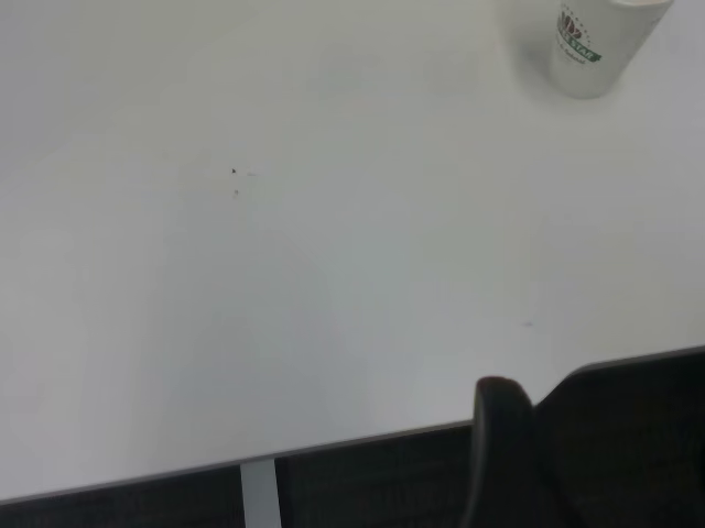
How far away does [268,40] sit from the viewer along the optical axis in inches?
24.90

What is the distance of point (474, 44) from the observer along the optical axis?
0.63 m

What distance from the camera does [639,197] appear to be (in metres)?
0.56

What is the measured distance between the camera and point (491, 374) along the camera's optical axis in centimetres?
49.1

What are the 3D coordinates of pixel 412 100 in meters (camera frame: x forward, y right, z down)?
(0.601, 0.047, -0.153)

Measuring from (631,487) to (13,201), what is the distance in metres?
1.22

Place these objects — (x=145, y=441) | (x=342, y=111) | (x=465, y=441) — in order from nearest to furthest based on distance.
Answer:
(x=145, y=441) → (x=342, y=111) → (x=465, y=441)

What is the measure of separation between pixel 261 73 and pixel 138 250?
0.20 metres

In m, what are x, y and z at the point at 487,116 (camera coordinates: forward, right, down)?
(0.592, 0.112, -0.137)

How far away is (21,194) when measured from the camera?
1.839ft

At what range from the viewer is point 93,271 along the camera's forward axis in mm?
530

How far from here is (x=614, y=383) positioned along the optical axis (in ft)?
4.64

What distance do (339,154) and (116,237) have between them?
195 millimetres

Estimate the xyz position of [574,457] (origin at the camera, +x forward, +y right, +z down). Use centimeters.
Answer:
(134.9, 42.5, 36.8)

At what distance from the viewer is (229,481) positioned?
132.4 centimetres

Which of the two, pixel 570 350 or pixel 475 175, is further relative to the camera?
pixel 475 175

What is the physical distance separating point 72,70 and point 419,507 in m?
1.01

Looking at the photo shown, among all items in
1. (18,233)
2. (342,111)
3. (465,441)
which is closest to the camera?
(18,233)

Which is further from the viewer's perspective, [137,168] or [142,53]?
[142,53]

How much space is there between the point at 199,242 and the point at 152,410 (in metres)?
0.14

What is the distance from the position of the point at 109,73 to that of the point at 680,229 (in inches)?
20.01

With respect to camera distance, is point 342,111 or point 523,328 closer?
point 523,328

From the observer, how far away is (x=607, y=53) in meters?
0.54
